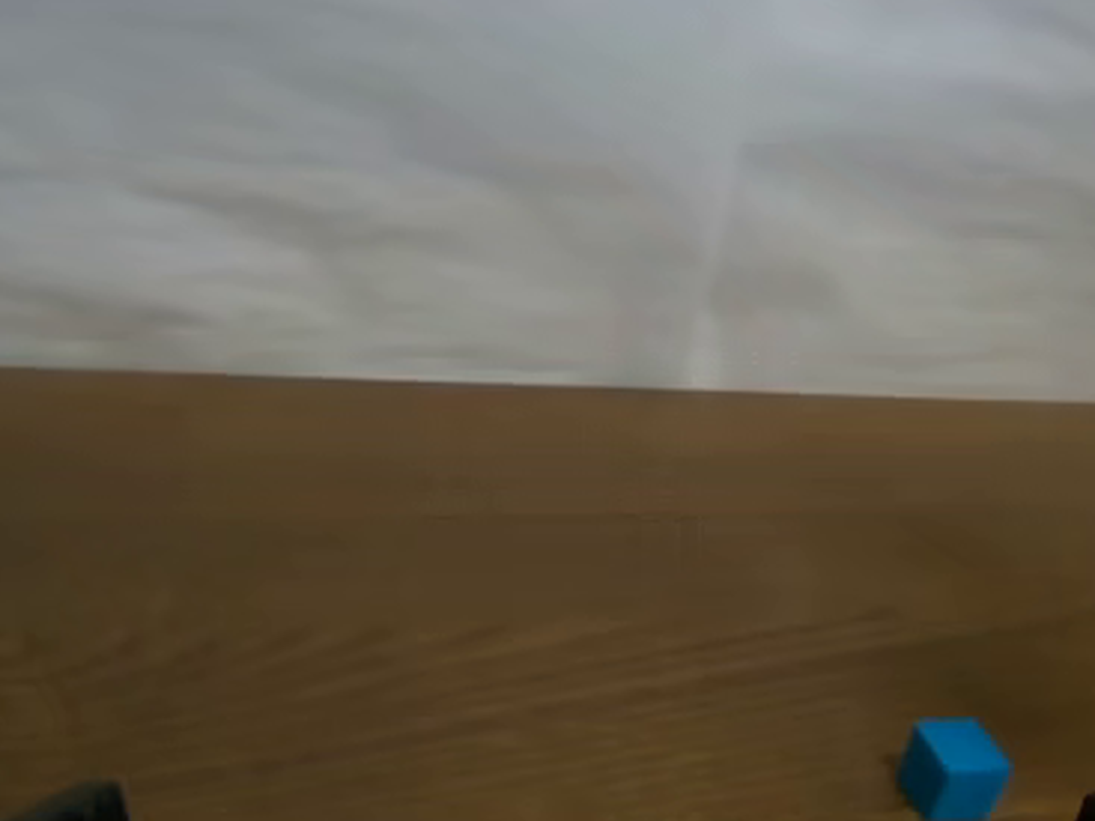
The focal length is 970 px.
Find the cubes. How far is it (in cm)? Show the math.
Pixel: (953, 765)
Opposite edges: (899, 771), (1009, 771)
Apparent span = 1009 − 899 = 110 px
Actual span ≈ 3.9 cm
Distance from the camera = focal length × actual span ÷ apparent span = 970 × 3.9 ÷ 110 = 34.4 cm
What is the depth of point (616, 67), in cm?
56.8
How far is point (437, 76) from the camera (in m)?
0.55
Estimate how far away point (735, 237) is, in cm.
63.9
